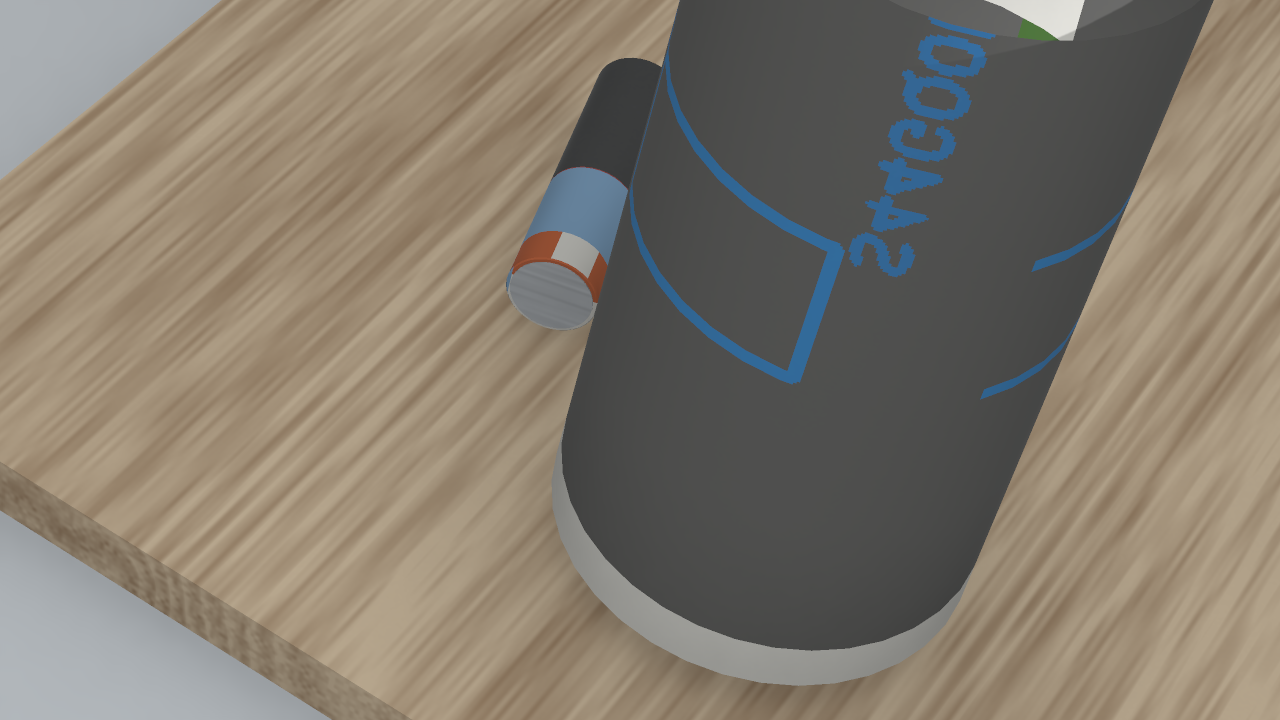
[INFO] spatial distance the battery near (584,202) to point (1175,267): 4.0 in
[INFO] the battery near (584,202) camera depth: 19.7 in
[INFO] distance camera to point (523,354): 19.6 in
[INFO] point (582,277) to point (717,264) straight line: 3.3 in
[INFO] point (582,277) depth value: 19.4 in
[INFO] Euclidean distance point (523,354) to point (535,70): 2.5 in
